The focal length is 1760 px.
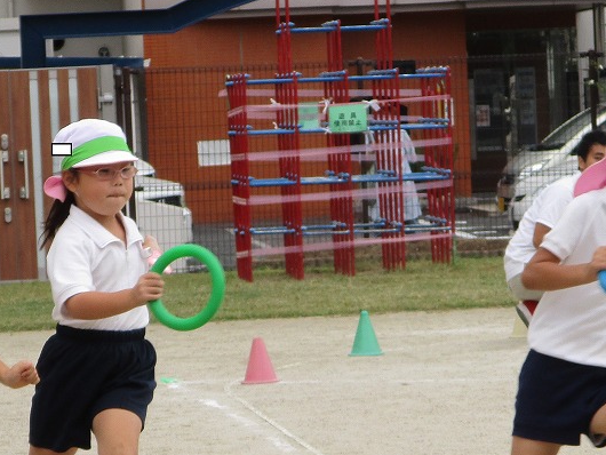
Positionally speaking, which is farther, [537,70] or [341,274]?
[537,70]

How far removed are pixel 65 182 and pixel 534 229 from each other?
3016 mm

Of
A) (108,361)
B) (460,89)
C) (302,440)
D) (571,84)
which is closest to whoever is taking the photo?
(108,361)

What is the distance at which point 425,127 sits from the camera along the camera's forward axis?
69.4 feet

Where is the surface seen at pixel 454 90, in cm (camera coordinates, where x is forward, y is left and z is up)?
(3210, -273, 246)

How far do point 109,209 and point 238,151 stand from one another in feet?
47.3

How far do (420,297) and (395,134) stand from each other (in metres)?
4.37

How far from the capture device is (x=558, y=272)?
519cm

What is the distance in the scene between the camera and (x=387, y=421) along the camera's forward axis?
382 inches

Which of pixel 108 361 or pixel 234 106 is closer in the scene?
pixel 108 361

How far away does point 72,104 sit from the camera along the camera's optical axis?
70.2 ft

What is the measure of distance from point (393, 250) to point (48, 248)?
15.3m

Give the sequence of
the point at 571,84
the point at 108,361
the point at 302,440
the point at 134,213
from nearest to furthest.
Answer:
the point at 108,361, the point at 302,440, the point at 134,213, the point at 571,84

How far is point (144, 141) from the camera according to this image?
87.2 ft

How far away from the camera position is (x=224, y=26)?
3317cm

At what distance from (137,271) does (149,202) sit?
646 inches

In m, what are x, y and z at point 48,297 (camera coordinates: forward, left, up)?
(18.51, 2.68, -0.74)

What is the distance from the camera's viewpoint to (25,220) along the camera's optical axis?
21.6 metres

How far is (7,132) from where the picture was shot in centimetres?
2148

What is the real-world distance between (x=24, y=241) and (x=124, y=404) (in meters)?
15.9

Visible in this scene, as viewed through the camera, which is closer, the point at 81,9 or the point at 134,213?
the point at 134,213

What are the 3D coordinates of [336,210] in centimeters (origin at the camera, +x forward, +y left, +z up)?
(2110, -40, 20)

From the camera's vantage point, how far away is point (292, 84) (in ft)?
68.5
